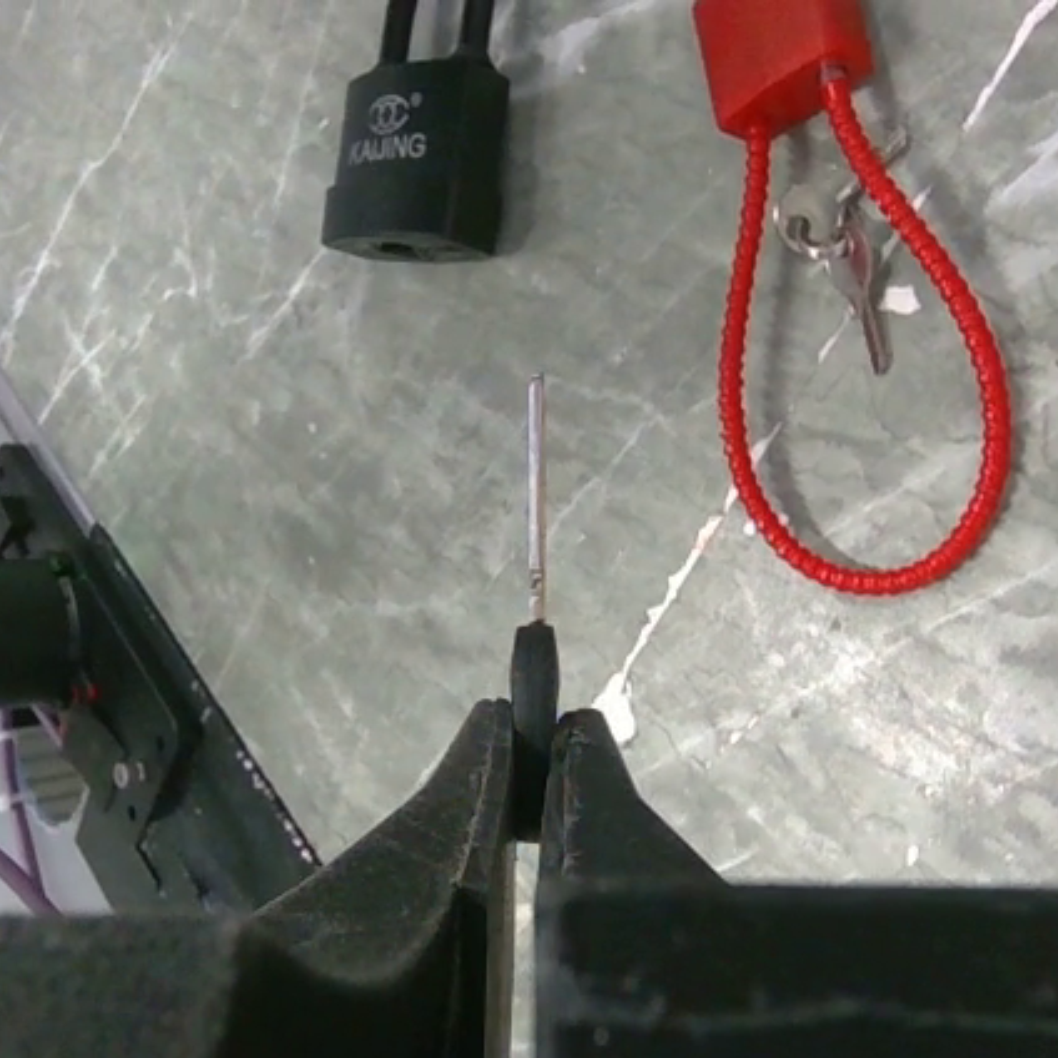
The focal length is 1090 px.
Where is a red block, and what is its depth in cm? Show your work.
Location: (772, 86)
Edges: (707, 68), (872, 68)
Size in the image = 872 - 707 = 165 px
Real size ≈ 3.5 cm
Depth = focal length × real size / size in the image = 1090 × 3.5 / 165 = 23.1 cm
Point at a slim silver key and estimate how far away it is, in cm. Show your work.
Location: (854, 263)
Edges: (838, 229), (890, 362)
Size in the image = √((890 - 838)² + (362 - 229)²) = 143 px
Real size ≈ 3.1 cm
Depth = focal length × real size / size in the image = 1090 × 3.1 / 143 = 23.6 cm
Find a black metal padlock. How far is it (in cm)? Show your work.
Location: (412, 205)
Edges: (345, 126), (505, 135)
Size in the image = √((505 - 345)² + (135 - 126)²) = 160 px
Real size ≈ 4.6 cm
Depth = focal length × real size / size in the image = 1090 × 4.6 / 160 = 31.3 cm
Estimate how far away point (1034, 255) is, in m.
0.211
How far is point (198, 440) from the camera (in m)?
0.413
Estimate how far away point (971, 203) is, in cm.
21.9
